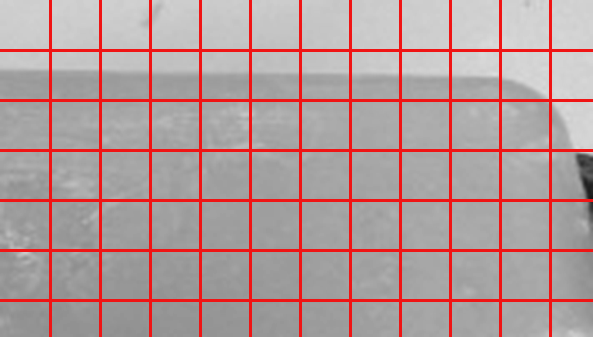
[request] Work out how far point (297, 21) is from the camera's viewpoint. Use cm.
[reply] 12.2 centimeters
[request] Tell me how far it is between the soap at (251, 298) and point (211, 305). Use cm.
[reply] 0.4 centimeters
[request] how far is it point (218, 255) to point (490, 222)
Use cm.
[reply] 2.6 centimeters
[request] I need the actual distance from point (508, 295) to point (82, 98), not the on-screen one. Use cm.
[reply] 4.4 centimeters
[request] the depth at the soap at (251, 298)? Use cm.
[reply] 6.5 centimeters
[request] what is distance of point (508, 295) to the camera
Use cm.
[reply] 7.1 centimeters
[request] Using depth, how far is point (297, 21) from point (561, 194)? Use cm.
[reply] 5.9 centimeters
